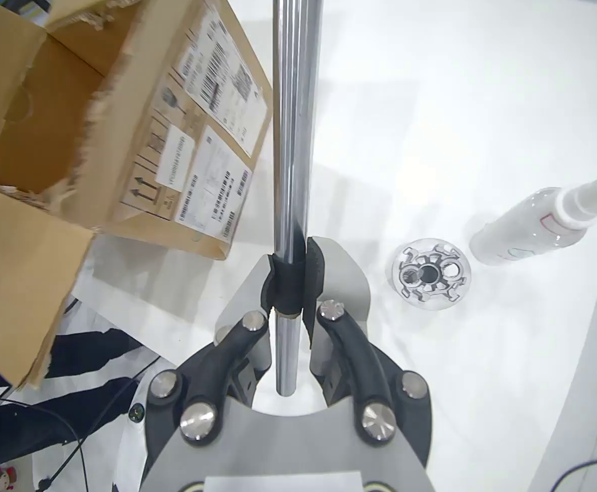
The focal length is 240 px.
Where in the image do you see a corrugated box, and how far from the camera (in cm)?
(151,129), 17.5 cm

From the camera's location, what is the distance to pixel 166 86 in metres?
0.175

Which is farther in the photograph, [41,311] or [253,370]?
[41,311]

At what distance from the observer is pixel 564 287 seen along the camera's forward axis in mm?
204

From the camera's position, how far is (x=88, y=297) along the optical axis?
0.387m

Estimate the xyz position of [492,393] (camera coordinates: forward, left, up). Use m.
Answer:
(0.208, -0.176, -0.135)

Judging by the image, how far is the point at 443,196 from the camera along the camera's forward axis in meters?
0.250

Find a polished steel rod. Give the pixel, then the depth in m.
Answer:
[290,129], 0.087 m

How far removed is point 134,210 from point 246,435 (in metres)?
0.182

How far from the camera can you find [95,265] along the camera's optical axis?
1.289ft

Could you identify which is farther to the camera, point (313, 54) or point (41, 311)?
point (41, 311)

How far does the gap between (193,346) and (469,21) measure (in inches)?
21.26

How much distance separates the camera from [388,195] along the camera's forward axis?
26.9 cm

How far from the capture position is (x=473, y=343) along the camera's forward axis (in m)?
0.220

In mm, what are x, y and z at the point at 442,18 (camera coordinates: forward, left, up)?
(285, -182, 289)

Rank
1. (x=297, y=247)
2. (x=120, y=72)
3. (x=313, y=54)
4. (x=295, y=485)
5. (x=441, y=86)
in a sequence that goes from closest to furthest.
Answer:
(x=295, y=485)
(x=313, y=54)
(x=297, y=247)
(x=120, y=72)
(x=441, y=86)

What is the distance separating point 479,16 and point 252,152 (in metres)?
0.332

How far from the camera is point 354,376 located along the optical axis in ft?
0.214

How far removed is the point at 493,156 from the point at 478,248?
0.106 m
